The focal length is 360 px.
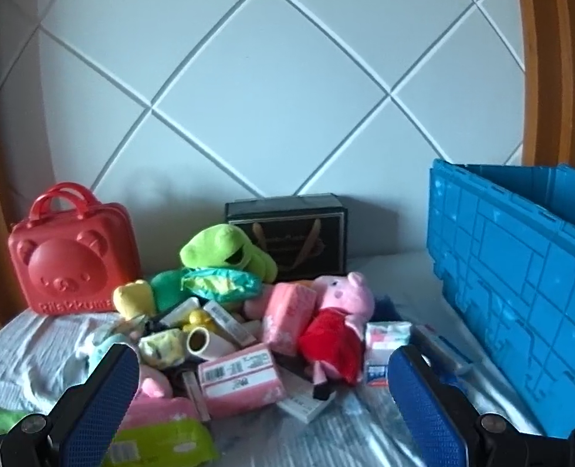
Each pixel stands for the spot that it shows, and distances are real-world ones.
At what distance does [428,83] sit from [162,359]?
2.961 ft

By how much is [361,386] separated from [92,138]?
830mm

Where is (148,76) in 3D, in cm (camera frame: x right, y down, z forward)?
(-33.2, -38.6, 77.4)

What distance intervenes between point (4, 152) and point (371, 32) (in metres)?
1.028

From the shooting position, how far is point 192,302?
58.9 cm

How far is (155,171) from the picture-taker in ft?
2.829

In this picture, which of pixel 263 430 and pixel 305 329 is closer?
pixel 263 430

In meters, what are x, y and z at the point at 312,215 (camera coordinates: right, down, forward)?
(0.056, -0.042, 0.814)

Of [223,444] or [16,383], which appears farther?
[16,383]

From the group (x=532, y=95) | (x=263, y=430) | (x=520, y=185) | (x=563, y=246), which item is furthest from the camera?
(x=532, y=95)

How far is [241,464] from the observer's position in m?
0.412

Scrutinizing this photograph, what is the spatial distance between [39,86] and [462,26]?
1.154 metres

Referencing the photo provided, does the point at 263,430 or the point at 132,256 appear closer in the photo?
the point at 263,430

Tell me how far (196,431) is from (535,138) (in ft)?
3.536

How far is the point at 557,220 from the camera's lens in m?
0.364

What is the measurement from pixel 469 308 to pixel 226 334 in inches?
17.16

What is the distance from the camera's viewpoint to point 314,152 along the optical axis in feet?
2.949

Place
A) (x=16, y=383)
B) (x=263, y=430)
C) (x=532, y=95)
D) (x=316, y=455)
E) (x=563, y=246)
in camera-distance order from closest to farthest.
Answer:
(x=563, y=246)
(x=316, y=455)
(x=263, y=430)
(x=16, y=383)
(x=532, y=95)

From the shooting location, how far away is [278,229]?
0.814 metres

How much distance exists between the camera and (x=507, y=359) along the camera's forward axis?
451 mm

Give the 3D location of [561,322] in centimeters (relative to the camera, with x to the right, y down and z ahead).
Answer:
(33.4, 10.2, 33.5)

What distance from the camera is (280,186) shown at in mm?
920

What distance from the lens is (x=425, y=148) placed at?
0.928m
